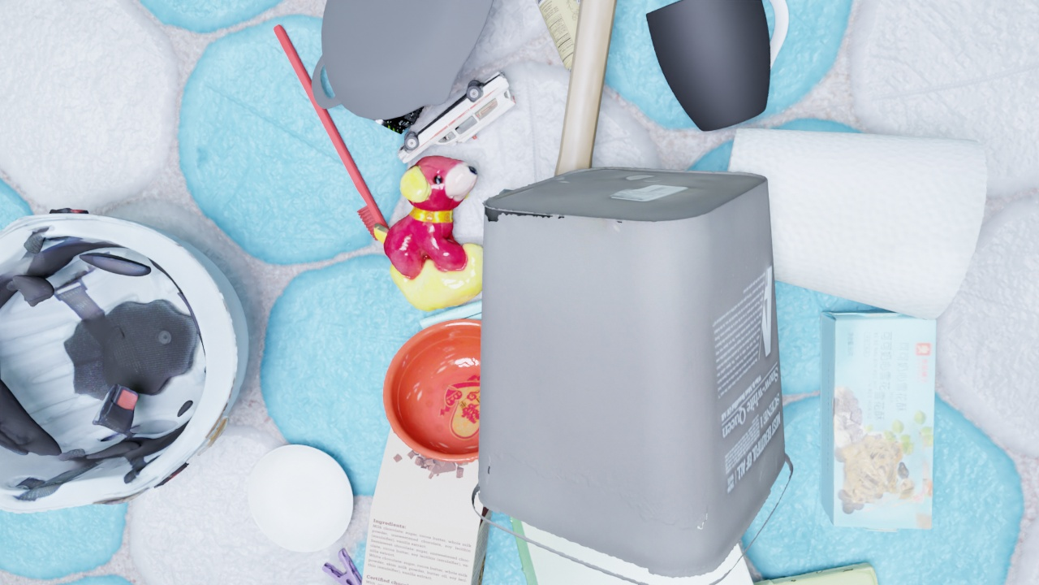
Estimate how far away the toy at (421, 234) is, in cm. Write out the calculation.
Edge pixels: (428, 156), (428, 312)
Actual size: about 13.5 cm
Size in pixels = 312 - 156 = 156 px
Focal length: about 740 px
Distance = focal length * actual size / size in pixels = 740 * 13.5 / 156 = 64.0 cm
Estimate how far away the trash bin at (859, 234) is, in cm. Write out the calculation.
Edge pixels: (729, 170), (987, 170)
Actual size: about 19.3 cm
Size in pixels = 987 - 729 = 258 px
Distance = focal length * actual size / size in pixels = 740 * 19.3 / 258 = 55.4 cm
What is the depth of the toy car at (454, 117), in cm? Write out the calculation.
Edge pixels: (402, 162), (507, 81)
Actual size: about 11.4 cm
Size in pixels = sqrt((507 - 402)^2 + (162 - 81)^2) = 133 px
Distance = focal length * actual size / size in pixels = 740 * 11.4 / 133 = 63.4 cm
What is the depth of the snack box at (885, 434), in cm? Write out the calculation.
Edge pixels: (881, 312), (881, 531)
Actual size: about 17.7 cm
Size in pixels = 531 - 312 = 219 px
Distance = focal length * actual size / size in pixels = 740 * 17.7 / 219 = 59.8 cm
